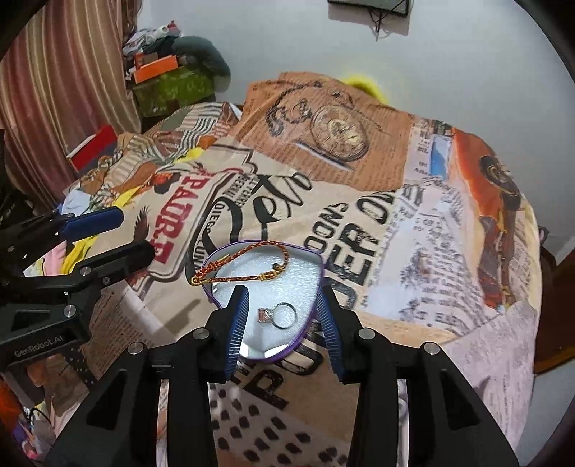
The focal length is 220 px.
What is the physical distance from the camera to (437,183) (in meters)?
0.30

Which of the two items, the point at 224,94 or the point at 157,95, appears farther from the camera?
the point at 224,94

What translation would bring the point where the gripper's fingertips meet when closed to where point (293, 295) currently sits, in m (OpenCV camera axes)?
(0.009, 0.008, 0.039)

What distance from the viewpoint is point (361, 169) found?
0.39 m

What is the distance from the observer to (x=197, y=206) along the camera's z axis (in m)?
0.24

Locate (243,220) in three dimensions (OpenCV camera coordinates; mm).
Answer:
(-39, -18, 233)

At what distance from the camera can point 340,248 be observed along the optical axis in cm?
20.8

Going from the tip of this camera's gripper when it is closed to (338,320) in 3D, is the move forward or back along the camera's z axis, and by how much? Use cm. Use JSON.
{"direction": "back", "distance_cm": 4.2}

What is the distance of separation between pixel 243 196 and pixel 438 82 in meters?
1.21

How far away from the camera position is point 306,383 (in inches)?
5.19

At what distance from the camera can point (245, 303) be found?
0.11 metres

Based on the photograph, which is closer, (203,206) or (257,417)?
(257,417)

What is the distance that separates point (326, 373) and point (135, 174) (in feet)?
2.42

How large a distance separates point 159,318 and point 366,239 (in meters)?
0.22

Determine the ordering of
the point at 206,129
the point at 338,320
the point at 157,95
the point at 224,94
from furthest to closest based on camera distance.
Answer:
the point at 224,94
the point at 157,95
the point at 206,129
the point at 338,320

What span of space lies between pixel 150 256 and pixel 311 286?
118 millimetres

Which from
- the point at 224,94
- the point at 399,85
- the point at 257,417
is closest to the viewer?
the point at 257,417

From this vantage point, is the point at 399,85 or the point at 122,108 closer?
the point at 399,85

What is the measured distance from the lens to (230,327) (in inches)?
3.16

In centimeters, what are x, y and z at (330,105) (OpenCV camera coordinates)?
(10.8, -28.3, 40.7)

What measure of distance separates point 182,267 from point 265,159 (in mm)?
257

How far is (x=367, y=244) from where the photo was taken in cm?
21.3

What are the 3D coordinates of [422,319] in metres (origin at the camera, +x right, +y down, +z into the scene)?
(0.120, 0.069, 0.149)

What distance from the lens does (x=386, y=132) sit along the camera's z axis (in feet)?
1.45

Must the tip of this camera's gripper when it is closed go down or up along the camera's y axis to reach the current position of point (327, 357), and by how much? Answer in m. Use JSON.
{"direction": "down", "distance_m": 0.057}

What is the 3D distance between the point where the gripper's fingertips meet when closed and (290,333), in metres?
0.04

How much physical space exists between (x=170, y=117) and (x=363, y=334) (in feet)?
3.72
